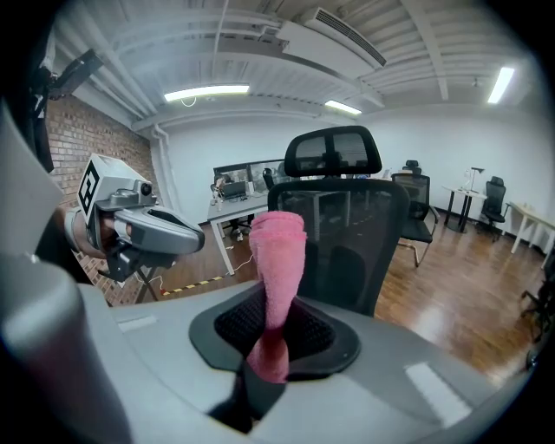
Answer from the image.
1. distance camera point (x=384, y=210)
about 31 centimeters
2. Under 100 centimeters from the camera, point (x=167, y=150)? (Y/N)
N
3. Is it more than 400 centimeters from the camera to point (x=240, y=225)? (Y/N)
N
